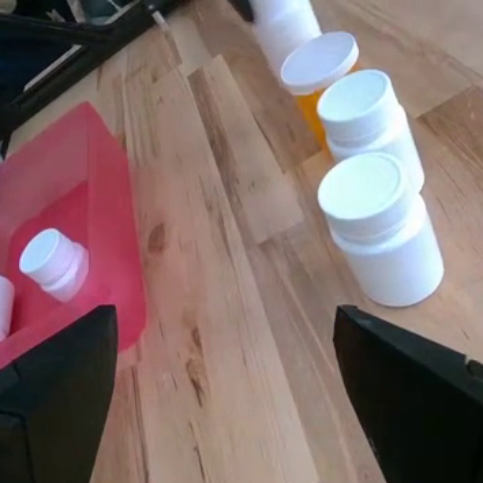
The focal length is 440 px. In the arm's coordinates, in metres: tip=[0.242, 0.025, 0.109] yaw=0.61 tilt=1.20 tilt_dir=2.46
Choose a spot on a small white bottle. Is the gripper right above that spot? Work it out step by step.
Small white bottle: at (371, 205)
Spot straight below the gripper: (384, 458)
Offset right in the picture ≈ 0.036 m (measured parallel to the ground, though from here the point appears left of the landing spot)
Offset up in the picture ≈ 0.069 m
Picture right, in the arm's axes = (cos(yaw), sin(yaw)) = (cos(0.61), sin(0.61)) = (0.820, 0.573)
Picture up, in the arm's axes = (-sin(yaw), cos(yaw)) = (-0.573, 0.820)
Move = offset right × picture right + offset up × picture up = 0.036 × (0.820, 0.573) + 0.069 × (-0.573, 0.820) = (-0.010, 0.077) m
Target = tip + move = (0.242, 0.025) + (-0.010, 0.077) = (0.232, 0.102) m
Length of the move = √((-0.010)² + 0.077²) = 0.078 m
Lined up (within 0.02 m)? 0.078 ≥ 0.02, so no
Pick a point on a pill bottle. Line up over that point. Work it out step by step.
Pill bottle: at (324, 59)
Spot straight below the gripper: (384, 458)
Offset right in the picture ≈ 0.043 m (measured parallel to the ground, though from here the point appears left of the landing spot)
Offset up in the picture ≈ 0.191 m
Picture right, in the arm's axes = (cos(yaw), sin(yaw)) = (cos(0.61), sin(0.61)) = (0.820, 0.573)
Picture up, in the arm's axes = (-sin(yaw), cos(yaw)) = (-0.573, 0.820)
Move = offset right × picture right + offset up × picture up = 0.043 × (0.820, 0.573) + 0.191 × (-0.573, 0.820) = (-0.074, 0.181) m
Target = tip + move = (0.242, 0.025) + (-0.074, 0.181) = (0.168, 0.206) m
Length of the move = √((-0.074)² + 0.181²) = 0.196 m
Lined up to begin with (within 0.02 m)? 0.196 ≥ 0.02, so no
